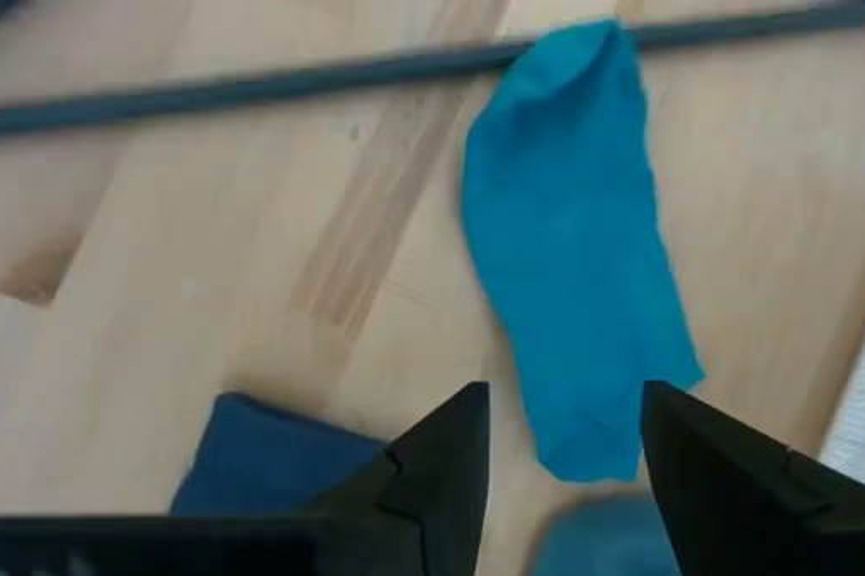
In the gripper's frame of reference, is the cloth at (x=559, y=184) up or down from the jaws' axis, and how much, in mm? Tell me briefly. Shift 27 millimetres up to line up.
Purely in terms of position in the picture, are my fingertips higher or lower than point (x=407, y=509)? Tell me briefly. In the picture, the fingertips appear higher than point (x=407, y=509).
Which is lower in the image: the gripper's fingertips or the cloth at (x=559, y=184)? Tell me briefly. In the image, the gripper's fingertips appear lower than the cloth at (x=559, y=184).
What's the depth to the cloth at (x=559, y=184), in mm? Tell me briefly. Approximately 208 millimetres.
